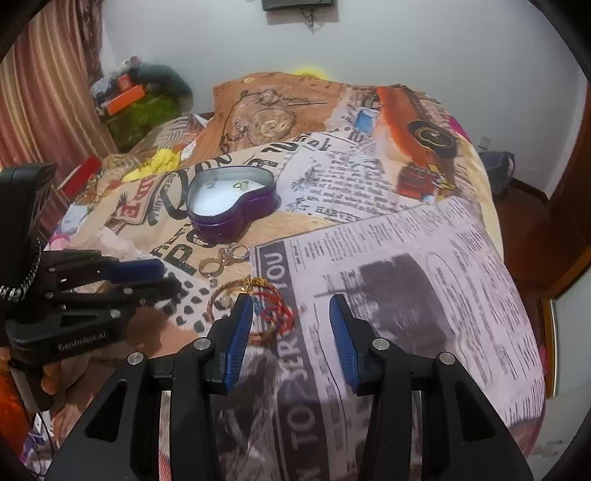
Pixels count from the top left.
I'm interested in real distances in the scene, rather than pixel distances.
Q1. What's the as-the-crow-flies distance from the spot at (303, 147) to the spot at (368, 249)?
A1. 8.3 inches

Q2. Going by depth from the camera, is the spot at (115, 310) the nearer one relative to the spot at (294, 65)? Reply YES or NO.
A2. YES

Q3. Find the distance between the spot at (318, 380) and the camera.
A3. 4.6 inches

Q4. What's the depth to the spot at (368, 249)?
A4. 7.8 inches

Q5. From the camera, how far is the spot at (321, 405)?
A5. 4.1 inches

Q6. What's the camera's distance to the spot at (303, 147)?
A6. 13.1 inches

